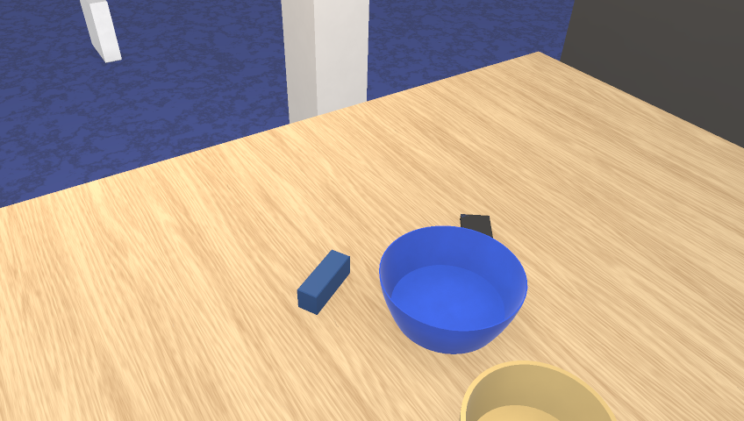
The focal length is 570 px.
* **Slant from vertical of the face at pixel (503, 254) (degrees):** 11°
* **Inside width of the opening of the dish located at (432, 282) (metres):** 0.12 m
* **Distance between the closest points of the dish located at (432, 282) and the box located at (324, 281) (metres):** 0.04 m
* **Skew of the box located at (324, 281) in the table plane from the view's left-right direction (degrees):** 63°
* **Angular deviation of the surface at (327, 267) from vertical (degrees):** 90°
